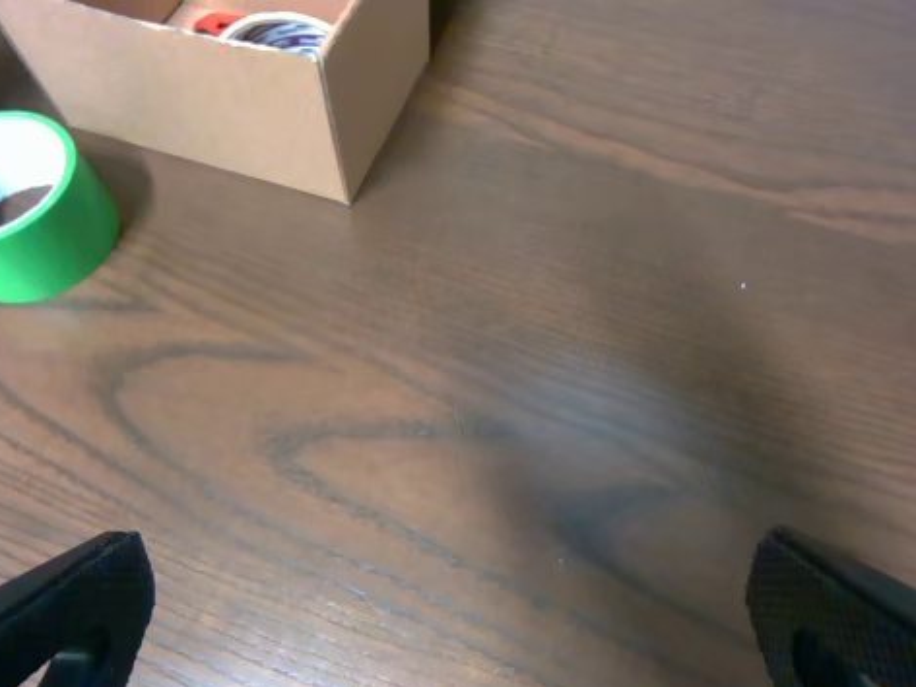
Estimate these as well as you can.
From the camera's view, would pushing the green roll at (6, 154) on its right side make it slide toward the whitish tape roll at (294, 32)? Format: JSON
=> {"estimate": "no"}
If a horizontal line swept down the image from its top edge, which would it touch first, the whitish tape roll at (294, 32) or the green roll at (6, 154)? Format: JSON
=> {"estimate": "the whitish tape roll"}
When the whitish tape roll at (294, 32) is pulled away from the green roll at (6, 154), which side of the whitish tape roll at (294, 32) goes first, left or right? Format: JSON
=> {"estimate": "right"}
